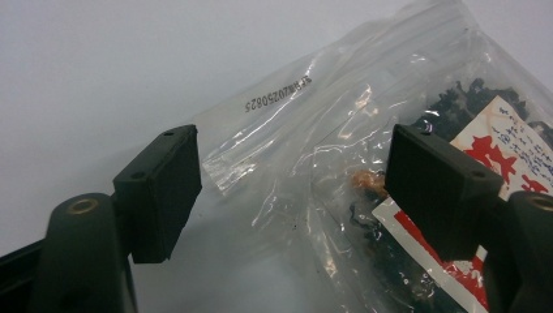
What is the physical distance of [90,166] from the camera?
11.0 cm

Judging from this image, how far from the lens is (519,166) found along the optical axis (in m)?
0.126

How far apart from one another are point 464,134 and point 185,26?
0.142m

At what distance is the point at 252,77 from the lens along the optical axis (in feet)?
0.454

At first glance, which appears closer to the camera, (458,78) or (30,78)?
(30,78)

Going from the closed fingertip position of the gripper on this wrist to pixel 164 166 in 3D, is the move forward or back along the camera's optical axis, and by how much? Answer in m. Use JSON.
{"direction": "back", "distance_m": 0.030}

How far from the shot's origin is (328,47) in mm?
153

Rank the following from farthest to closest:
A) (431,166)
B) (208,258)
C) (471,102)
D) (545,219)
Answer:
(471,102)
(208,258)
(431,166)
(545,219)

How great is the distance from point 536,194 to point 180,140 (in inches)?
3.90

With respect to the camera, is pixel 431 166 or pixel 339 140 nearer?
pixel 431 166

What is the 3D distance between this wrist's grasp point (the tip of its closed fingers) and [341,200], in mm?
33

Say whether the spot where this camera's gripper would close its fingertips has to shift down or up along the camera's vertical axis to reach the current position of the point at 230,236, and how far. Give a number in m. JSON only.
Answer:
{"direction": "down", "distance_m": 0.036}

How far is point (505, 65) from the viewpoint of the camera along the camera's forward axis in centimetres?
17.8

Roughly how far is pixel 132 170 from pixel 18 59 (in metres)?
0.095

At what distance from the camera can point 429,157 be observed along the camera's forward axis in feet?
0.274

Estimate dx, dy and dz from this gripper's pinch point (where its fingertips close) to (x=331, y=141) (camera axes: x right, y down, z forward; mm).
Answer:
(20, -2, 19)

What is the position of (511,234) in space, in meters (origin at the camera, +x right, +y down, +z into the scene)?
(0.052, 0.017, 0.062)

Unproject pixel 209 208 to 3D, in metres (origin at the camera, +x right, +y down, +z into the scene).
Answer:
(-0.027, 0.021, 0.114)

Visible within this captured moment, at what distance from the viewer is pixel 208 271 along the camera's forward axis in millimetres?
106

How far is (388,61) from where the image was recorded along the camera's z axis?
14.6 cm

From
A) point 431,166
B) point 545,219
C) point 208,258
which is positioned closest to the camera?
point 545,219

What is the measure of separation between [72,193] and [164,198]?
0.180ft

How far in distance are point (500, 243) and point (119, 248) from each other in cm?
8.5

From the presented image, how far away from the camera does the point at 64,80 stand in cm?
12.0

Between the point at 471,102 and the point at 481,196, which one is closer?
the point at 481,196

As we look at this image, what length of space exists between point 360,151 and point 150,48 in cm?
10.8

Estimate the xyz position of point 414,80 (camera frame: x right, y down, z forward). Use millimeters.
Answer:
(69, -39, 142)
